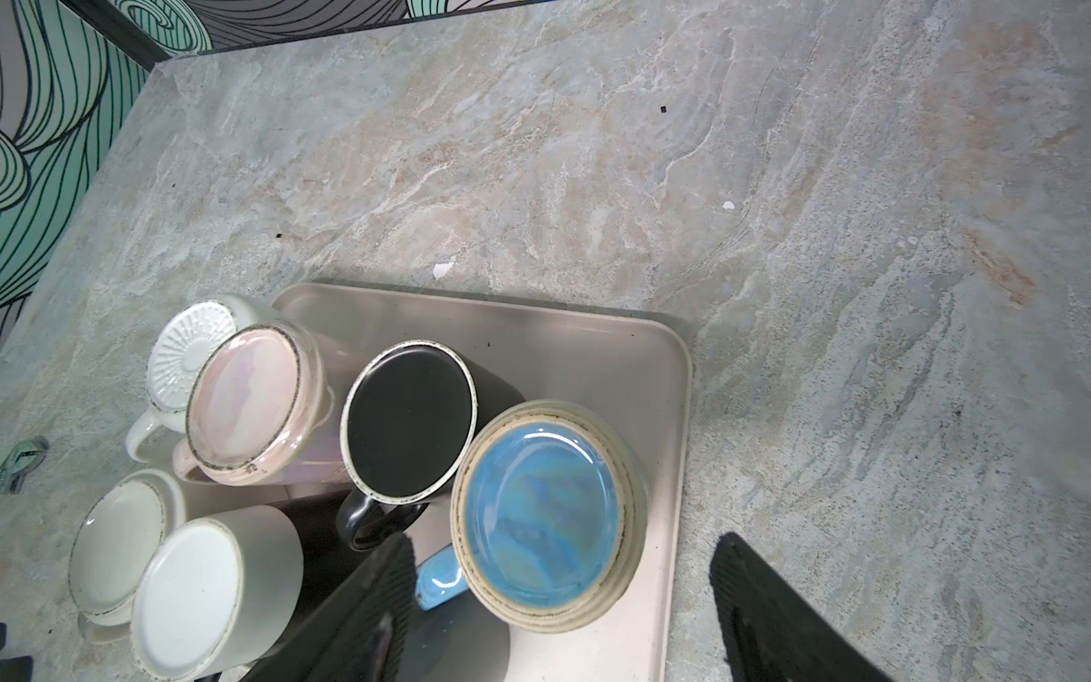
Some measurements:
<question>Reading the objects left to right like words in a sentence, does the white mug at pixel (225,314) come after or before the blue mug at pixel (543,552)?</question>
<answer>Before.</answer>
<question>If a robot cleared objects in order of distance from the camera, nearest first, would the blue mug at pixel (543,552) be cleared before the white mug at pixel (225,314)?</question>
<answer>Yes.</answer>
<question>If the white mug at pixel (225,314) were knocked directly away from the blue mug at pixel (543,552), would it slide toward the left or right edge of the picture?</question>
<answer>Left.</answer>
